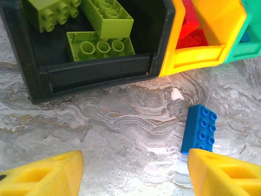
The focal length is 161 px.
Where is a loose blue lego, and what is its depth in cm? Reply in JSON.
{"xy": [199, 127], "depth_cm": 19.6}
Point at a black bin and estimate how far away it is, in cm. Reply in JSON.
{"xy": [94, 73], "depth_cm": 12.6}
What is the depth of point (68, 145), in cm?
14.5
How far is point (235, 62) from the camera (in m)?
0.305
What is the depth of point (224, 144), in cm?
23.6
